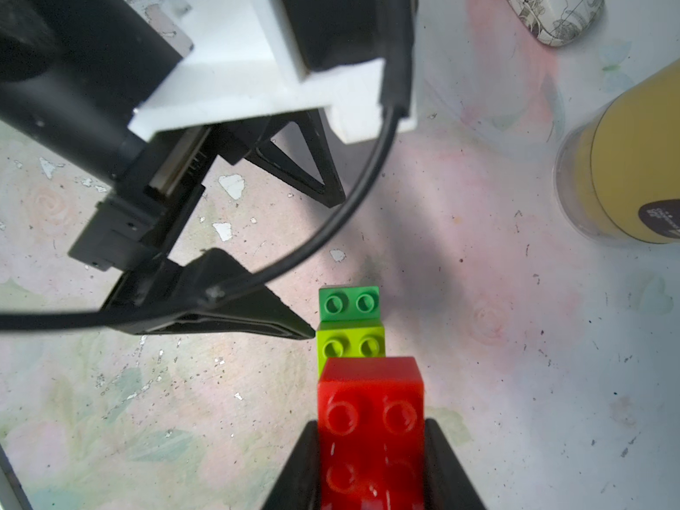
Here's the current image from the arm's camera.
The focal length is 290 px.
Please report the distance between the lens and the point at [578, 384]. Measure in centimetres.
24.8 cm

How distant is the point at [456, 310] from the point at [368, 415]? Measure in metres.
0.197 m

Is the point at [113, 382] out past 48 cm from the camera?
No

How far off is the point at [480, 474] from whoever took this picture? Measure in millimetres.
248 mm

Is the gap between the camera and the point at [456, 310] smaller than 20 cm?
No

